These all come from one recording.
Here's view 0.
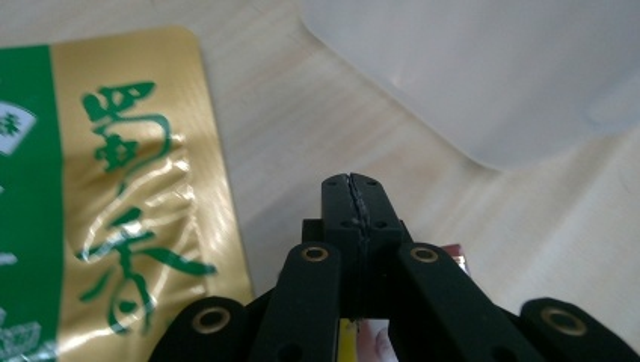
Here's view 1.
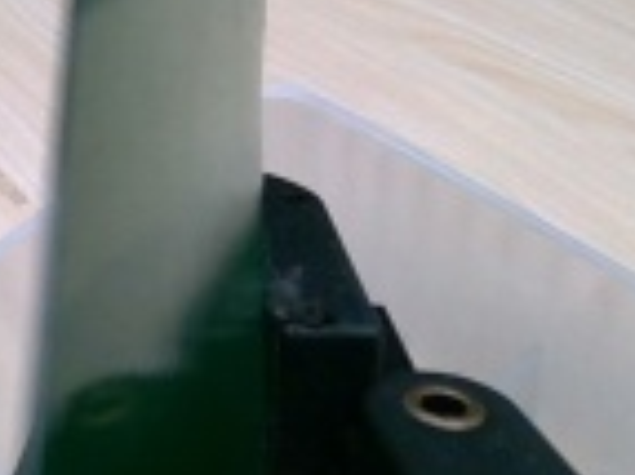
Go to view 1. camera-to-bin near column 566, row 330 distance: 27.7 cm.
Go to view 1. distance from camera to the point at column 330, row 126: 30.1 cm.
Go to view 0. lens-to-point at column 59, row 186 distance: 12.0 cm.
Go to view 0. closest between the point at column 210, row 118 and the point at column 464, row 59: The point at column 464, row 59.
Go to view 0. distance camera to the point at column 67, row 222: 11.5 cm.
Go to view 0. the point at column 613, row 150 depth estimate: 15.0 cm.
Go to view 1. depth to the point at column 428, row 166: 28.2 cm.
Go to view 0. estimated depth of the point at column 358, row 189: 9.6 cm.
